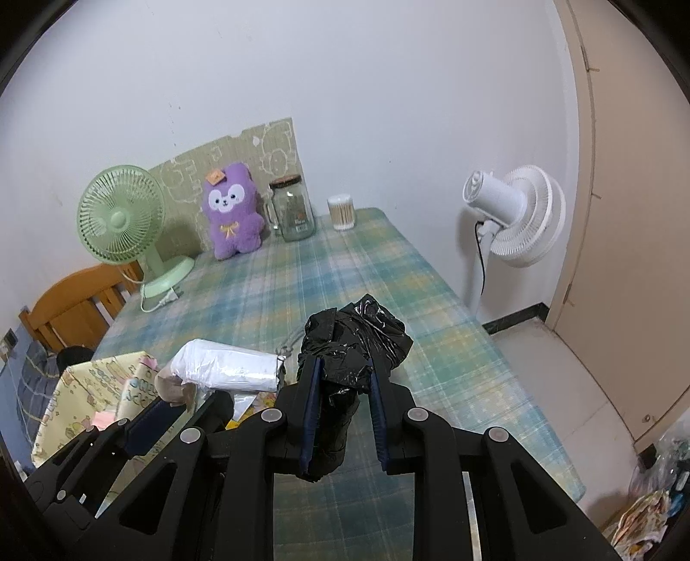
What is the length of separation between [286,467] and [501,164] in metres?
0.922

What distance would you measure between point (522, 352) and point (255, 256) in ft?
3.883

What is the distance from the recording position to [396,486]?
17.3 centimetres

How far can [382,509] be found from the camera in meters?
0.159

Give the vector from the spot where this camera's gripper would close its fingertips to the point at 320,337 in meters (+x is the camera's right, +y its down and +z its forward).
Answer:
(-0.013, -0.016, 0.006)

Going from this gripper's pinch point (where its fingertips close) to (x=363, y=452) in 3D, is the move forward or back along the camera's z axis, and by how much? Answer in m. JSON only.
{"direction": "forward", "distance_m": 0.075}

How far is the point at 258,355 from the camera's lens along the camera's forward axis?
5.19 inches

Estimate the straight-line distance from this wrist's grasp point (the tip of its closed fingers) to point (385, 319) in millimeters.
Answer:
37

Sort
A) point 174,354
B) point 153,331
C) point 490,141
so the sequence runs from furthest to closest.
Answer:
point 490,141 > point 153,331 > point 174,354

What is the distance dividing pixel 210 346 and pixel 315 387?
7.0 cm

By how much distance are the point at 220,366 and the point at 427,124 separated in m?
0.730

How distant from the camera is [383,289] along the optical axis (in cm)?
38.6

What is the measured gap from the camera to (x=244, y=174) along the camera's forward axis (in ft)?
1.808

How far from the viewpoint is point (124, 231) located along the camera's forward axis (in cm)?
39.5

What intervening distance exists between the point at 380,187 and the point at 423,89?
31.1 cm

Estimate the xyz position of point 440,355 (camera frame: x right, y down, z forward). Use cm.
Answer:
(10.6, 6.3, 27.2)

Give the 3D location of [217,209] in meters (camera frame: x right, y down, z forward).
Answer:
(-0.286, -0.201, 0.536)

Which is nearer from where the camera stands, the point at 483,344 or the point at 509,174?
the point at 483,344

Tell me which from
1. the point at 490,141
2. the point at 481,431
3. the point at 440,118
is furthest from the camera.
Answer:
the point at 490,141

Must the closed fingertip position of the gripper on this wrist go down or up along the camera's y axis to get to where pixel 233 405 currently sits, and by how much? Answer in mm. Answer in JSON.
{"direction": "down", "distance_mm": 23}

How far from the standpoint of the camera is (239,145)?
1.760 feet

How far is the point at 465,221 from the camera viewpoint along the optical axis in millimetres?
762

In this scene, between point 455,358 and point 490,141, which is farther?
point 490,141

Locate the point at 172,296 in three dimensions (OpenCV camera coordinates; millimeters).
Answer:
(-360, -2, 479)

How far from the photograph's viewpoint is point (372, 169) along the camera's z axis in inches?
24.89

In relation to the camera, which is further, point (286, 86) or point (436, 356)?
point (286, 86)

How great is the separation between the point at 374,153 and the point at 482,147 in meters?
0.344
